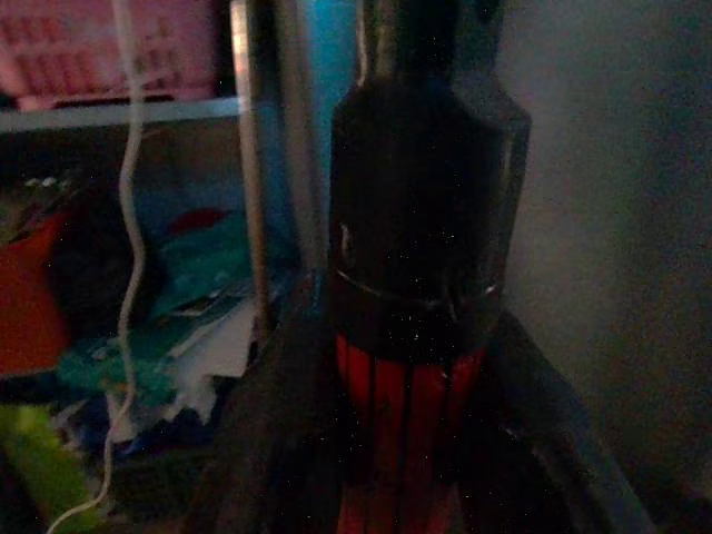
Taking the spot at column 193, row 114 as the reference, the spot at column 258, row 239 is farther away by 9.1cm.
The segment joining the spot at column 258, row 270 and the spot at column 258, row 239 has a length of 4.9cm.
The spot at column 67, row 365 and the spot at column 259, row 33 are 51.2cm apart.
Relative to the camera, the spot at column 79, row 419 sits at a depth of 72.2cm.
Of the two, the spot at column 259, row 33 and the spot at column 67, row 365, the farther is the spot at column 67, row 365.
The z-distance from the camera to the spot at column 258, row 270 is 65.9cm.
